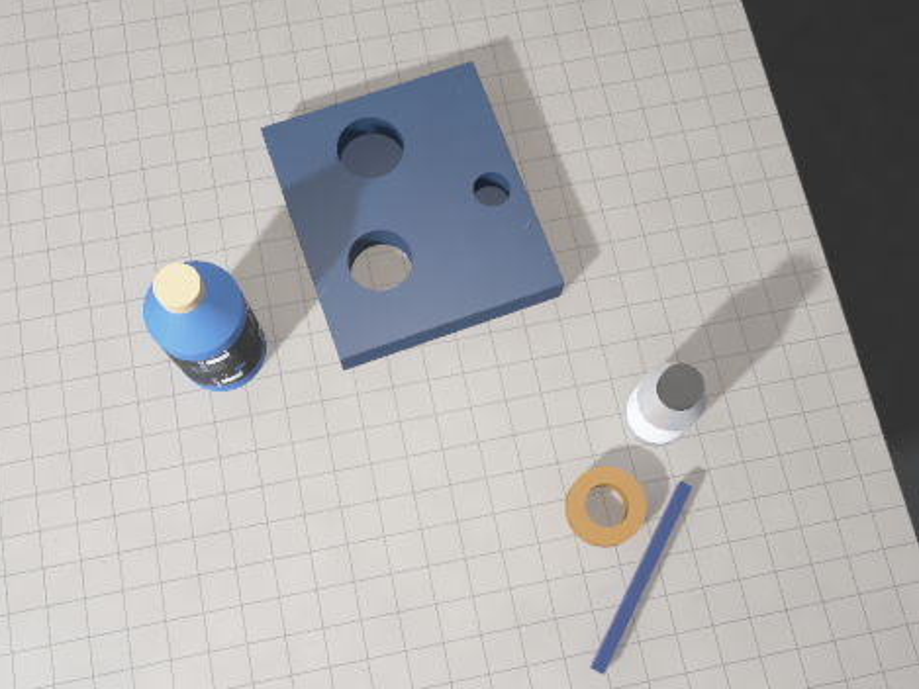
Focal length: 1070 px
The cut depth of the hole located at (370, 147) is 2.8 cm.
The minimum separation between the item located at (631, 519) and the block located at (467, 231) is 13.6 cm.
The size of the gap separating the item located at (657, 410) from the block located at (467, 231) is 9.4 cm.
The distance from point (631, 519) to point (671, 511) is 3.1 cm.
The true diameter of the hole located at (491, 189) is 2.9 cm.
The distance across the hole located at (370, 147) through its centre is 5.3 cm.
